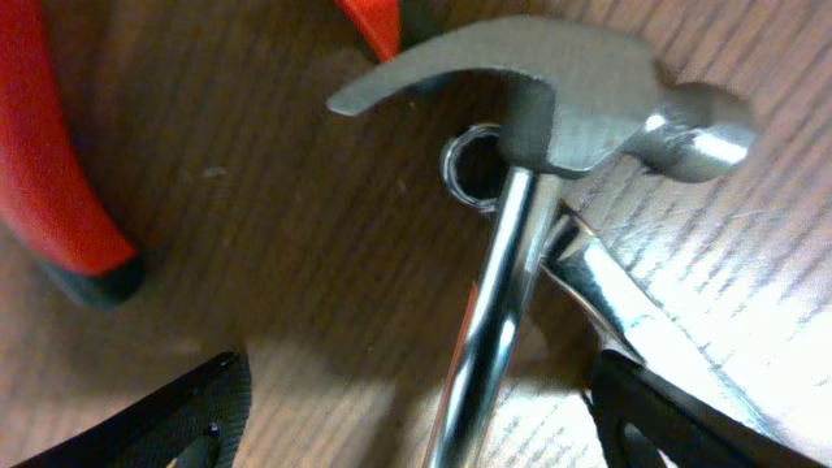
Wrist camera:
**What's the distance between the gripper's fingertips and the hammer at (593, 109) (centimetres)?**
around 6.8 centimetres

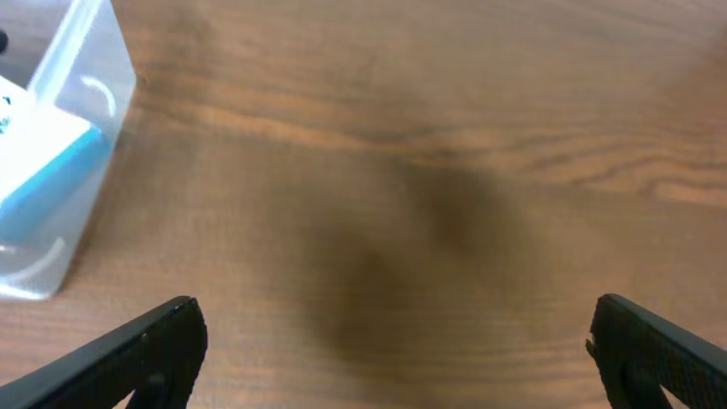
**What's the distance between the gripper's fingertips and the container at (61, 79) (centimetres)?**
around 19.9 centimetres

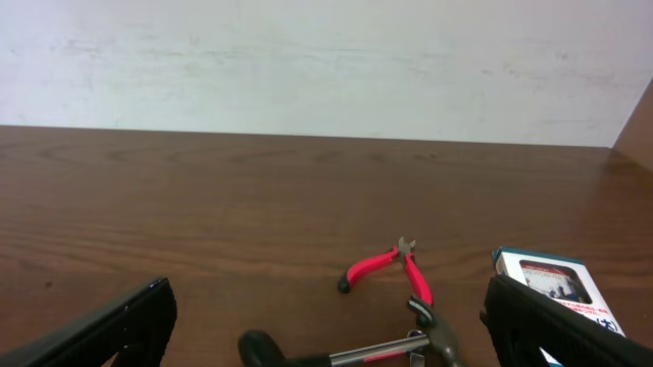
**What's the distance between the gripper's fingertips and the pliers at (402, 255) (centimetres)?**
around 27.0 centimetres

